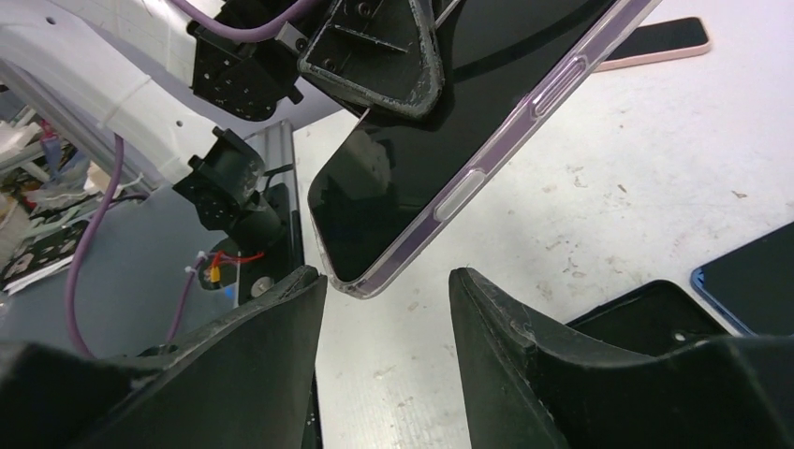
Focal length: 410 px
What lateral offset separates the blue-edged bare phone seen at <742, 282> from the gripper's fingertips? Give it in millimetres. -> right 267
